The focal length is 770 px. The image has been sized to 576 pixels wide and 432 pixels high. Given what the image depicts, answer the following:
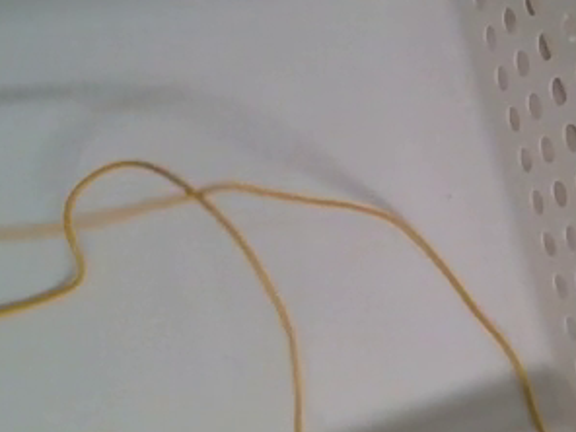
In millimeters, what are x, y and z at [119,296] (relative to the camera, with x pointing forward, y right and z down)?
(248, -51, 25)

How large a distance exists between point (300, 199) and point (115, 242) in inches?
2.35

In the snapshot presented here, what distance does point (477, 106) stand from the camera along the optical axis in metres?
0.267

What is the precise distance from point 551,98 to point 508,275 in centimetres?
6.7

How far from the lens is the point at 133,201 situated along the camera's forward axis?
25.2cm

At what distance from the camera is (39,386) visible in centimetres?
24.2

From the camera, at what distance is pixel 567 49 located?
21.4 centimetres

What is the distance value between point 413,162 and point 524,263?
0.053 meters

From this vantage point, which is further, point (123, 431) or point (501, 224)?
point (501, 224)

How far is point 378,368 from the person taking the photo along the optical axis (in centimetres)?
25.4

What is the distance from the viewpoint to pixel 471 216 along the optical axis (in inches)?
10.39

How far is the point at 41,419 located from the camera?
9.48 inches

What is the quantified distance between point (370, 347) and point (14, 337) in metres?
0.109

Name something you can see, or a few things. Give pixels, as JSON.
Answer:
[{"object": "thin yellow-orange cable", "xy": [252, 250]}]

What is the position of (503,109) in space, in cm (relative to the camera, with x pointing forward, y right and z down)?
(25.6, 7.4, -3.7)

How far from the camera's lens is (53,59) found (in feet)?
0.837
